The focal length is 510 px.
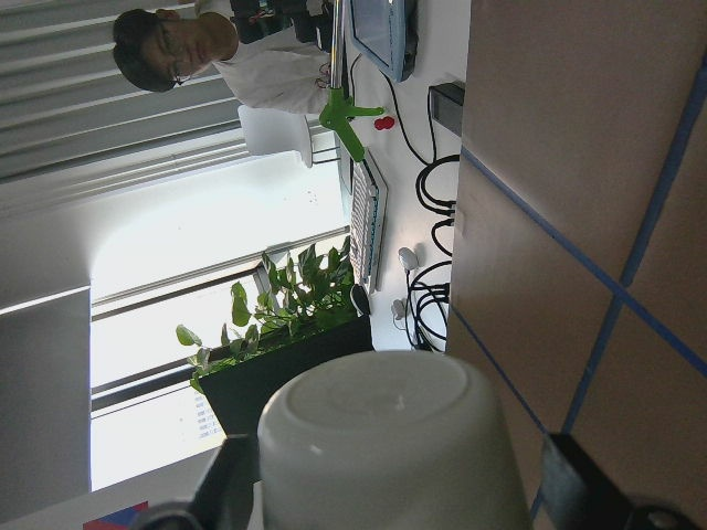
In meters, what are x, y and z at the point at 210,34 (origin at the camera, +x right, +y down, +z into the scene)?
(-0.377, -0.598, 1.331)

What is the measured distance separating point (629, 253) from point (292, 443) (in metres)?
0.326

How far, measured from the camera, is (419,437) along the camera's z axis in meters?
0.116

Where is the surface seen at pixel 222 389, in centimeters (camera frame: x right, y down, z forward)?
(-22.9, 21.3, 88.2)

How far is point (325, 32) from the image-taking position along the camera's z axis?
3.348ft

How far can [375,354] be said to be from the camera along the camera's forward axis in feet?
0.508

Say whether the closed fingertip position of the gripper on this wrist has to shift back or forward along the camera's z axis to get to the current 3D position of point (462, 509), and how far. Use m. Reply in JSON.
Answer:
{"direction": "back", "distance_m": 0.045}

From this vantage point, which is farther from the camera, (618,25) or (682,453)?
(682,453)

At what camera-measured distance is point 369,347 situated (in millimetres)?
973

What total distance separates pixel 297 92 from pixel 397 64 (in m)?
0.754

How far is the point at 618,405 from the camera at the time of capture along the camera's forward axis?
42.7 cm

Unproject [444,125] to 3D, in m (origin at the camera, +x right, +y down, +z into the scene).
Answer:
(0.115, -0.182, 0.669)

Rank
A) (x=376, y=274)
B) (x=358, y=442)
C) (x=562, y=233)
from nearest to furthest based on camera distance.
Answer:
(x=358, y=442) < (x=562, y=233) < (x=376, y=274)

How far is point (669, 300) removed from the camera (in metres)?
0.342

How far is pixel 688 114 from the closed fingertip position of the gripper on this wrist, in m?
0.262

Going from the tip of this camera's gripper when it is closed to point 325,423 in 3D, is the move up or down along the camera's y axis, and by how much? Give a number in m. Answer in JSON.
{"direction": "up", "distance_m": 0.020}

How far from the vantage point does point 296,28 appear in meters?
1.022

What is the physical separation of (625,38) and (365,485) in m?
0.322

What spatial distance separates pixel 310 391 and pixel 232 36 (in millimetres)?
1413

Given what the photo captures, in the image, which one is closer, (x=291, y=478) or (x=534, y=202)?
(x=291, y=478)

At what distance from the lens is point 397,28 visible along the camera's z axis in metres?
0.715

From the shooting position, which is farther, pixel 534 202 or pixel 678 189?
pixel 534 202

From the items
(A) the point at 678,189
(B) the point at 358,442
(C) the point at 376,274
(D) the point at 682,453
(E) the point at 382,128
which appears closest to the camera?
(B) the point at 358,442

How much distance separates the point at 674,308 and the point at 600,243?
0.237ft

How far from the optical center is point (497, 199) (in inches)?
20.09

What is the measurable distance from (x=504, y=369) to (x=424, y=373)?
19.86 inches

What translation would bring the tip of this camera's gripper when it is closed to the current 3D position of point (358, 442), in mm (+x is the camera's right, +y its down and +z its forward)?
(-11, -18, -45)
